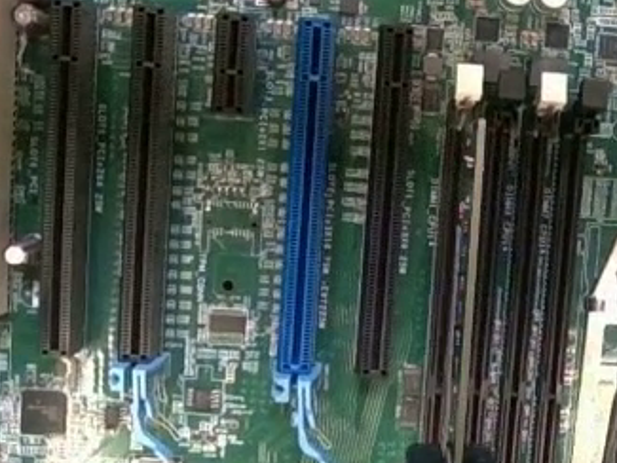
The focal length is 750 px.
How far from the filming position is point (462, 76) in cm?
17.7

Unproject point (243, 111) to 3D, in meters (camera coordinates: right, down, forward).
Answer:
(-0.016, -0.030, 0.189)

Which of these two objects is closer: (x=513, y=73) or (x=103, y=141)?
(x=513, y=73)

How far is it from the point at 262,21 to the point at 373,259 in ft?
0.223

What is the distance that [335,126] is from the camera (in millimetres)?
198

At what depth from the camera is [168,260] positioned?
0.665ft

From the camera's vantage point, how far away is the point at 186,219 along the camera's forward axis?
202 mm

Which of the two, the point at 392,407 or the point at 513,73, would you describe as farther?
the point at 392,407

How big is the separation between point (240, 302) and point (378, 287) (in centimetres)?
3.8

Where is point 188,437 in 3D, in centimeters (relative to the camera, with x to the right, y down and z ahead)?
(-3.2, 5.6, 20.6)

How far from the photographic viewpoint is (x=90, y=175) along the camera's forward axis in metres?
0.201

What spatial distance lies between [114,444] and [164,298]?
4.2cm

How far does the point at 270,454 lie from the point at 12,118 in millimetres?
111

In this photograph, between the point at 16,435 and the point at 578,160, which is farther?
the point at 16,435

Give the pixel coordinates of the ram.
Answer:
(469, 279)

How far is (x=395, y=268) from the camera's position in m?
0.198

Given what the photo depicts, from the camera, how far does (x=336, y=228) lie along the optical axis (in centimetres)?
20.0

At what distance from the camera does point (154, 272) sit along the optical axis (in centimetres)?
19.9
